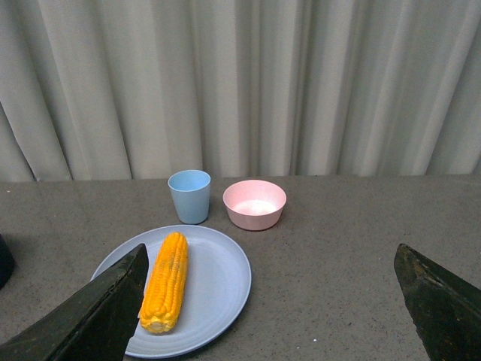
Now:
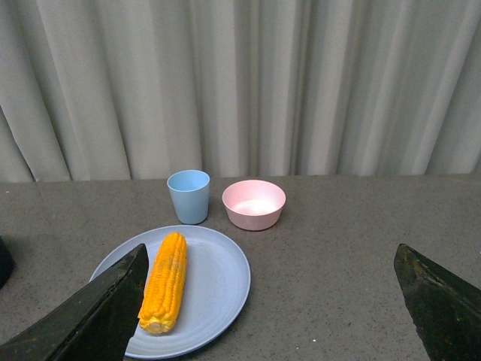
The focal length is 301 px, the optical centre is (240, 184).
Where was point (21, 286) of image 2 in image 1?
[22, 286]
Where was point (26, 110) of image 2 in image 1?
[27, 110]
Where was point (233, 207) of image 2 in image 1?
[234, 207]
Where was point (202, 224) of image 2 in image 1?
[203, 224]
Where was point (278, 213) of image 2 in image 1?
[279, 213]
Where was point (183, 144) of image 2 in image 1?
[183, 144]
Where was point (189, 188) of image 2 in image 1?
[190, 188]
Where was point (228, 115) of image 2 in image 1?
[229, 115]
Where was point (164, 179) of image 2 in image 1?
[165, 179]
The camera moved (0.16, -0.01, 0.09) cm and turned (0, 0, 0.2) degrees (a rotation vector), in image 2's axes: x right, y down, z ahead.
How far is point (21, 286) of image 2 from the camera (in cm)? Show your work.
Same point in image 1: (22, 286)
Lens distortion: small
Without the rotation = (22, 286) rotated by (0, 0, -0.2) degrees = (22, 287)
Shift in x = 22 - 21 = 1 px, too small to triangulate
Depth: about 44.4 cm
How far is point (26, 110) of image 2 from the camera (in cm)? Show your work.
Same point in image 1: (27, 110)
Lens distortion: small
Without the rotation = (27, 110) rotated by (0, 0, -0.2) degrees = (27, 111)
Shift in x = 27 - 26 = 1 px, too small to triangulate
Depth: about 61.7 cm
